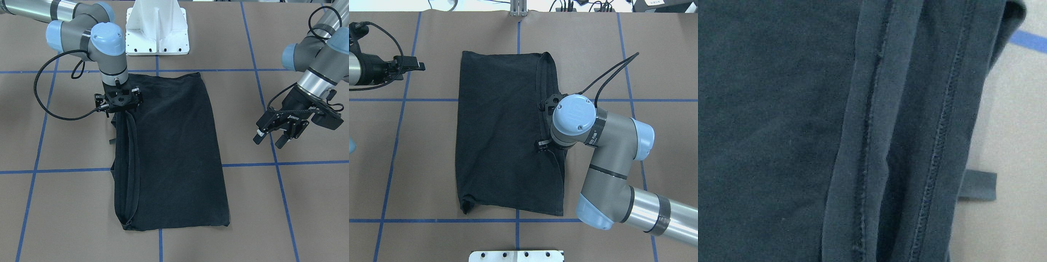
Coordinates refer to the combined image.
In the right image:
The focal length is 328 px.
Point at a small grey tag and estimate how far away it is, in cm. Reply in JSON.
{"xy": [980, 186], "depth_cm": 18.9}
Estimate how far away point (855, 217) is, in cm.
17.5
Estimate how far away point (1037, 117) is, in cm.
19.8
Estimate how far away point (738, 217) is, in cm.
17.2
